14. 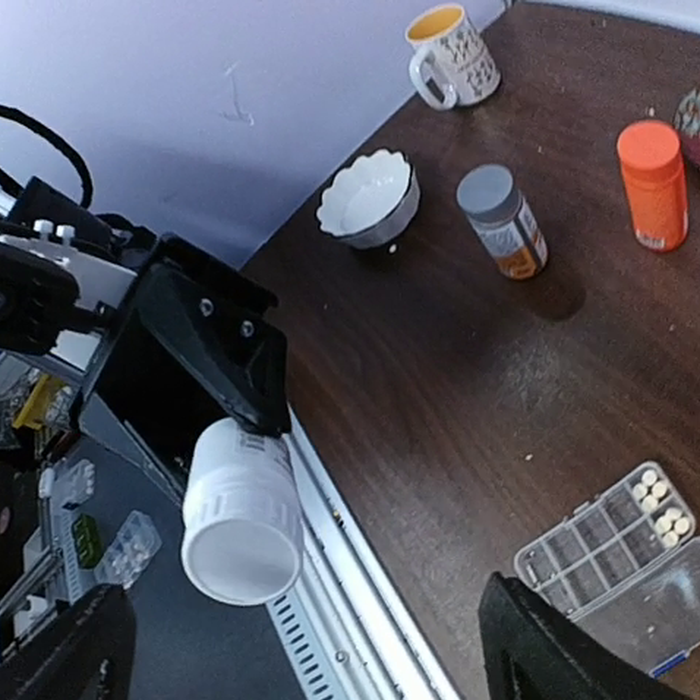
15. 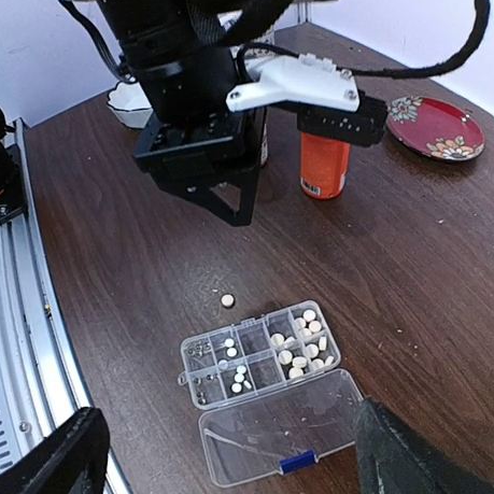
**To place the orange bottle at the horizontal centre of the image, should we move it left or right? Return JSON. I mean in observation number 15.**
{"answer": "left"}

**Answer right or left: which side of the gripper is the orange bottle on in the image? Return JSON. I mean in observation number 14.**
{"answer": "right"}

